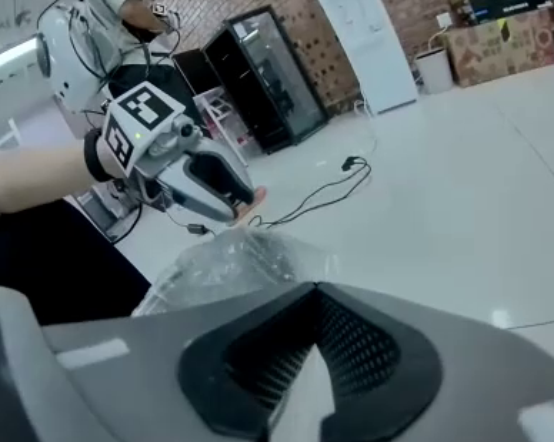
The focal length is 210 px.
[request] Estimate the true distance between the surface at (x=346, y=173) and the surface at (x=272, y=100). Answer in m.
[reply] 0.989
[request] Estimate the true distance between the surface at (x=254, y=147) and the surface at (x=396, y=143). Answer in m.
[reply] 1.540
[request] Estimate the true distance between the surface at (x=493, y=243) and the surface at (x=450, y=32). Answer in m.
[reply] 1.225
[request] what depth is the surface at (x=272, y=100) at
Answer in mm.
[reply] 1449
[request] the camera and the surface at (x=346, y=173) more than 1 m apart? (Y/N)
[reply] N.
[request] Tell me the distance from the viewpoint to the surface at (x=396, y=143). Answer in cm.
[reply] 78.4
